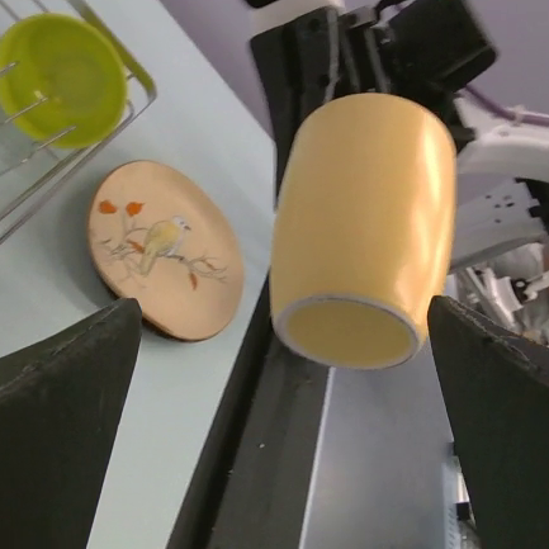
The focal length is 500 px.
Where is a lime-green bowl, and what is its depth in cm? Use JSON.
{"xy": [62, 79], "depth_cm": 44.7}
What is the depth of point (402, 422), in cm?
84.0
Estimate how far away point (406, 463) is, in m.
0.795
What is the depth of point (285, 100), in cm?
28.1
